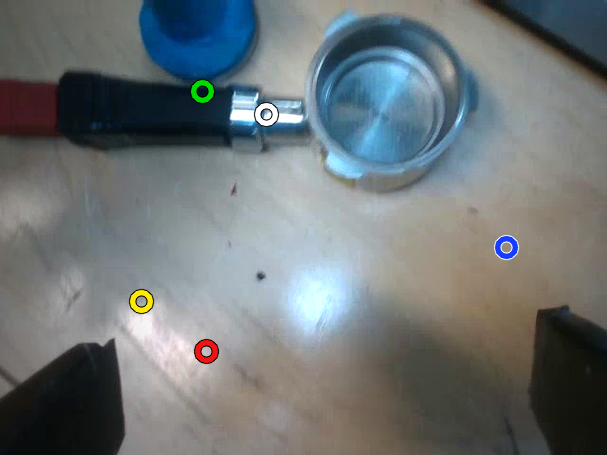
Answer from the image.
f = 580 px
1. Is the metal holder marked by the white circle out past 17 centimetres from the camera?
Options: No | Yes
Yes
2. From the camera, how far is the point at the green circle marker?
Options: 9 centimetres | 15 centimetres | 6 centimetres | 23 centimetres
23 centimetres
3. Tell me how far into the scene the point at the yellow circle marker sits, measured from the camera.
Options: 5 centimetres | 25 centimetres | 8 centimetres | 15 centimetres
25 centimetres
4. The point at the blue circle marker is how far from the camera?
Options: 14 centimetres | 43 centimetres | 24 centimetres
24 centimetres
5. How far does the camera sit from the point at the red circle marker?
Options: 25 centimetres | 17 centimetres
25 centimetres
